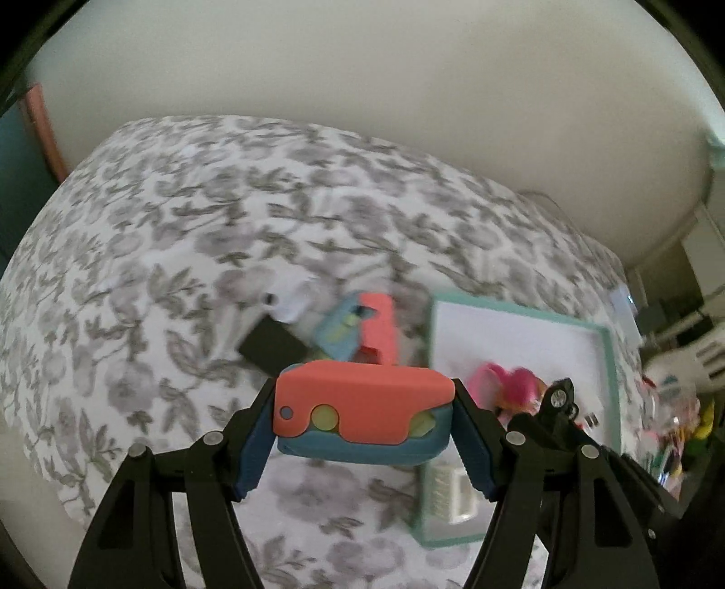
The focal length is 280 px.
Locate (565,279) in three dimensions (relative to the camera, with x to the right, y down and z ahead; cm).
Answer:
(31.1, -4.8, 33.9)

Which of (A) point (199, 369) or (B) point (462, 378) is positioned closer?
(A) point (199, 369)

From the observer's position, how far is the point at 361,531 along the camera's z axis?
18.3 centimetres

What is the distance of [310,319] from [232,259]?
0.111 metres

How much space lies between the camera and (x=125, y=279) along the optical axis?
24.0cm

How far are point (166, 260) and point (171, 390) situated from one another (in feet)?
0.494

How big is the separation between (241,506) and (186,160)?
0.477 metres

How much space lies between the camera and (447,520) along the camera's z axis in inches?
6.60

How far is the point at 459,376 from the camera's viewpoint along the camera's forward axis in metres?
0.252

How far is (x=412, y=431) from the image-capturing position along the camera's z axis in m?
0.099

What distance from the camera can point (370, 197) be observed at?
33.8 centimetres

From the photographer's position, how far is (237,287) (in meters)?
0.260

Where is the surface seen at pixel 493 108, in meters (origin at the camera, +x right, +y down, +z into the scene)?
(0.214, -0.330, 0.325)

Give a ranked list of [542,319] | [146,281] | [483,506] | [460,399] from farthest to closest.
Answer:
1. [542,319]
2. [146,281]
3. [483,506]
4. [460,399]

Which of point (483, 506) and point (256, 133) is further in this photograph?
point (256, 133)

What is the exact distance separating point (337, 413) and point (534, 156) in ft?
1.706

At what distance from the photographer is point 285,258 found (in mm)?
280
